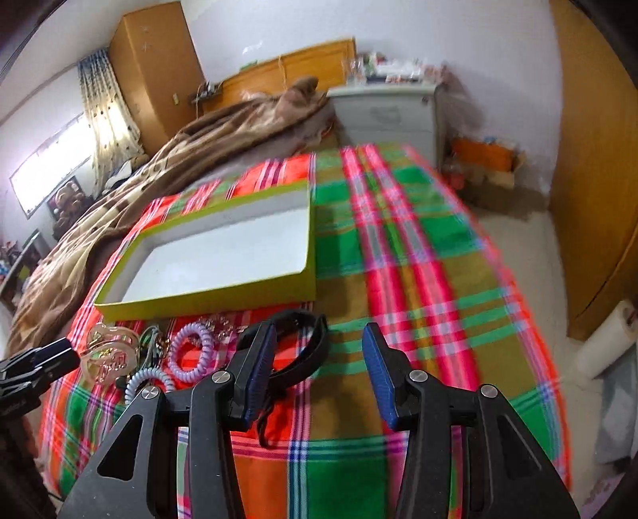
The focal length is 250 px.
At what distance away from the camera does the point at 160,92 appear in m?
1.29

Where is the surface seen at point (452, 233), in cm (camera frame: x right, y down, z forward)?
(12.7, -3.2, 20.4)

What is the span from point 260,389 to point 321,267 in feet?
0.47

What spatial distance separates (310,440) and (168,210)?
0.46 m

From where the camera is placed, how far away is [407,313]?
0.537 ft

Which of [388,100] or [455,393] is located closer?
[455,393]

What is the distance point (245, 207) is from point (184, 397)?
0.26 m

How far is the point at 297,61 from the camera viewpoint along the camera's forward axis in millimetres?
1019

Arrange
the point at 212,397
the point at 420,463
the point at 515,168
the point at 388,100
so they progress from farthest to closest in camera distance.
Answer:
the point at 515,168, the point at 388,100, the point at 212,397, the point at 420,463

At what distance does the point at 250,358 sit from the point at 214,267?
7.17 inches

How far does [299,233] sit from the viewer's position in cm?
25.3

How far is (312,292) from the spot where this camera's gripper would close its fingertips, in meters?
0.06

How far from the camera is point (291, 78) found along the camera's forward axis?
1119 millimetres

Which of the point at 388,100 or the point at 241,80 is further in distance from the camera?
the point at 241,80

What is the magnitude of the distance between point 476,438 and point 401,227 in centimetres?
20.1

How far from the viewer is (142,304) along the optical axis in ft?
0.63

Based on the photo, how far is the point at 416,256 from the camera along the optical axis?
0.647 ft

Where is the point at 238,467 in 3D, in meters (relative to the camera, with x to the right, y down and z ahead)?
(-0.048, 0.122, 0.107)

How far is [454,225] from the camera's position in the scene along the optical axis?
0.21m

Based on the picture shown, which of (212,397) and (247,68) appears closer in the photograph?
(212,397)

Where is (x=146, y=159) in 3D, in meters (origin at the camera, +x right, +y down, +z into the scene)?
(-1.699, -1.072, 1.823)

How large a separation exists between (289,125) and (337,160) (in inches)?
16.93

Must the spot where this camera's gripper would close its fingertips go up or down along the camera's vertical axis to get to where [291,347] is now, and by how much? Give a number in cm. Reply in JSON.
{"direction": "down", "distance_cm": 2.0}

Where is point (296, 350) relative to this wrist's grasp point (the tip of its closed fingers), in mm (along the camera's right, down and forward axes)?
(-15, 21, 35)

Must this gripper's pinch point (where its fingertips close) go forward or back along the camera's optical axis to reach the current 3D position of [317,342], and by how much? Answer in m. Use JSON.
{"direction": "forward", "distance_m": 0.020}

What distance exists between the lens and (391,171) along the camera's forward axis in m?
0.31

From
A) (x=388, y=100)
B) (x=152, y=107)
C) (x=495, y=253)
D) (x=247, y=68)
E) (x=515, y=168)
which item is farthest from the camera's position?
(x=152, y=107)
